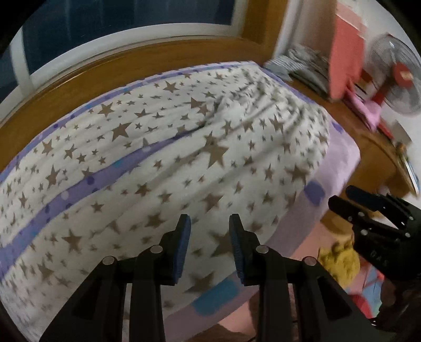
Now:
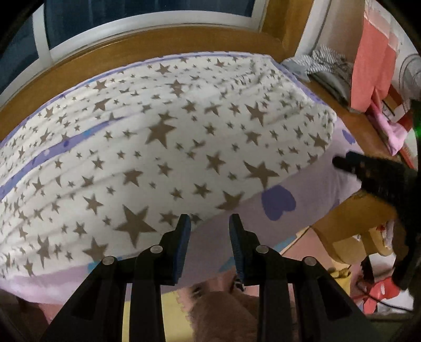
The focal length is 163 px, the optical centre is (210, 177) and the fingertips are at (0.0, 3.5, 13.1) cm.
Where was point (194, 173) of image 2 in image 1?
[258, 185]
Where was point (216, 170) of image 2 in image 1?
[271, 180]
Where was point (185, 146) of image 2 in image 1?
[238, 163]
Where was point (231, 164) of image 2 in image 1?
[278, 172]
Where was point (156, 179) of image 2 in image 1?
[232, 199]
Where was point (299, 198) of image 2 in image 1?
[325, 186]
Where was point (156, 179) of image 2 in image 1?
[232, 198]
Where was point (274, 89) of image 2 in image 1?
[275, 97]
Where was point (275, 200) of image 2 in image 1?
[313, 192]
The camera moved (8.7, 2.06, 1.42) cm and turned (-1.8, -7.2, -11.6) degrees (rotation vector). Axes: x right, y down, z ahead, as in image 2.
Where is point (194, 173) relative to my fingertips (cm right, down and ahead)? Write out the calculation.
Same point in image 1: (258, 185)
Lens distortion: small
With the camera's turn undone = (258, 185) rotated by (1.8, 7.2, 11.6) degrees = (279, 192)
Parallax in x = 279 - 194 = 85 px
Pixels from centre = 279 - 210 = 69 px
Depth = (focal length * move right - pixels from centre * move ahead) / parallax = (163 * 8.7 - 69 * 1.42) / 85 = (1418.1 - 97.98) / 85 = 1320.12 / 85 = 15.5 cm
Right of the camera = (x - centre x) * depth / focal length = (194 - 210) * 15.5 / 163 = -1.5 cm
Down from the camera = (y - centre y) * depth / focal length = (173 - 177) * 15.5 / 163 = -0.4 cm
Offset = (right, down, depth) - fingertips = (-1.5, -0.4, 15.5) - (0.0, 3.5, 13.1) = (-1.5, -3.9, 2.4) cm
Is that point where the fingertips would close? no
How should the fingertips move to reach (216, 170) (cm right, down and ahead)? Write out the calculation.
Same point in image 1: (271, 180)
Lens distortion: small
With the camera's turn undone = (271, 180) rotated by (1.8, 7.2, 11.6) degrees = (294, 190)
Parallax in x = 294 - 216 = 78 px
Pixels from centre = 294 - 210 = 84 px
Depth = (focal length * move right - pixels from centre * move ahead) / parallax = (163 * 8.7 - 84 * 1.42) / 78 = (1418.1 - 119.28) / 78 = 1298.82 / 78 = 16.7 cm
Right of the camera = (x - centre x) * depth / focal length = (216 - 210) * 16.7 / 163 = 0.6 cm
Down from the camera = (y - centre y) * depth / focal length = (170 - 177) * 16.7 / 163 = -0.7 cm
Offset = (right, down, depth) - fingertips = (0.6, -0.7, 16.7) - (0.0, 3.5, 13.1) = (0.6, -4.2, 3.6) cm
Is that point where the fingertips would close? no
